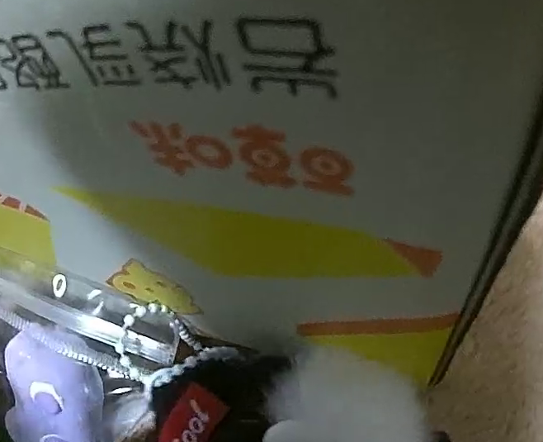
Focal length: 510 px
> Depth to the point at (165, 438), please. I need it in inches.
That's 3.8 in.
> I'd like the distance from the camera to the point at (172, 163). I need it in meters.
It's roughly 0.060 m from the lens.
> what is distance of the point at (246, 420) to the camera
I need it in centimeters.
Close to 9.5 cm.
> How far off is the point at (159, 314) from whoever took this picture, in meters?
Roughly 0.115 m.
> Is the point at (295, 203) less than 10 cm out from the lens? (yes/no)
yes
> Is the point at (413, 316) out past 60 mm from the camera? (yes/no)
yes
